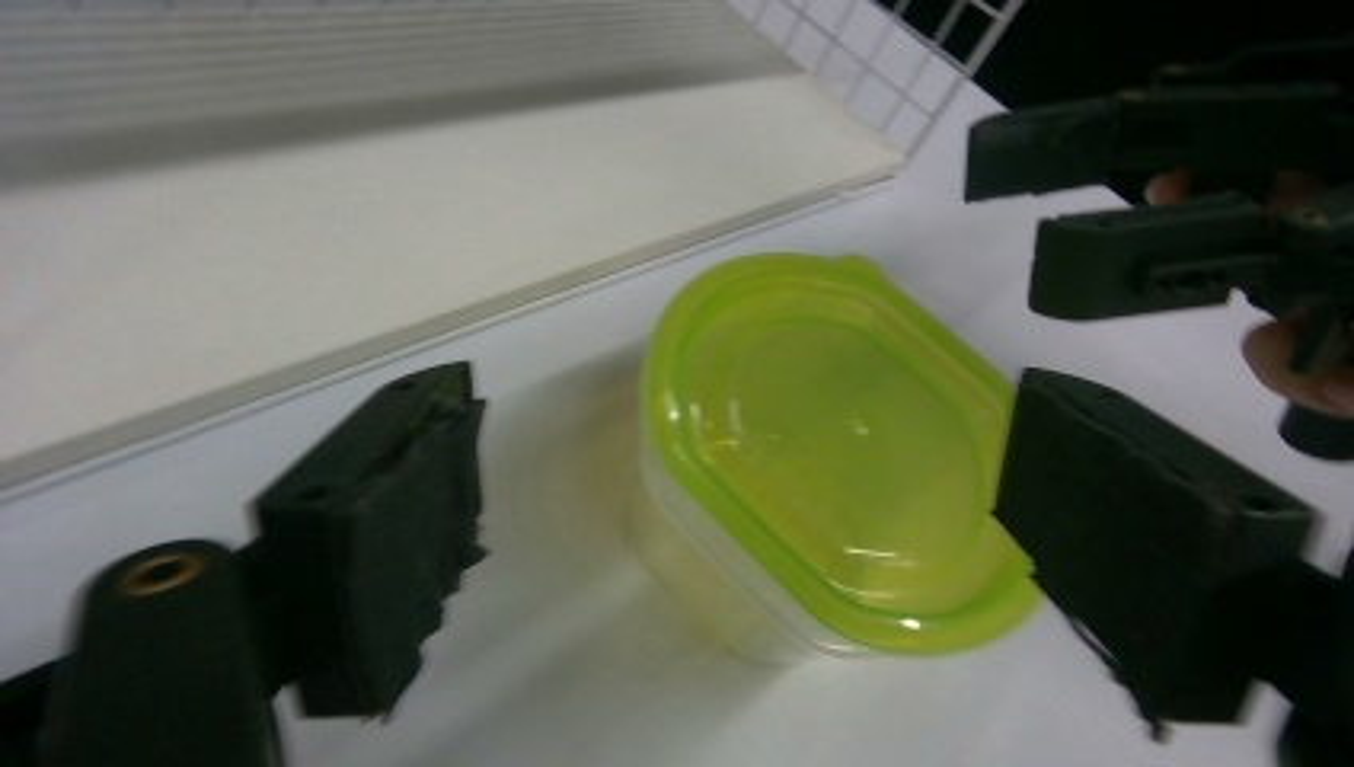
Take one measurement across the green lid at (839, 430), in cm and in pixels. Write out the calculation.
True size ≈ 10.1 cm
Edge pixels: (691, 286), (1026, 611)
Size in pixels = √((1026 - 691)² + (611 - 286)²) = 467 px
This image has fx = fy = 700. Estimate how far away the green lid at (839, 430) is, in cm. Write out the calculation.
Depth = focal length × true size / size in pixels = 700 × 10.1 / 467 = 15.1 cm
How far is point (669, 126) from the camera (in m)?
0.300
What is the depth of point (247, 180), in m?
0.201
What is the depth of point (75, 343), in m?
0.156
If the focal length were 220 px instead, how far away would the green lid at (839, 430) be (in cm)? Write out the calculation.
Depth = focal length × true size / size in pixels = 220 × 10.1 / 467 = 4.8 cm
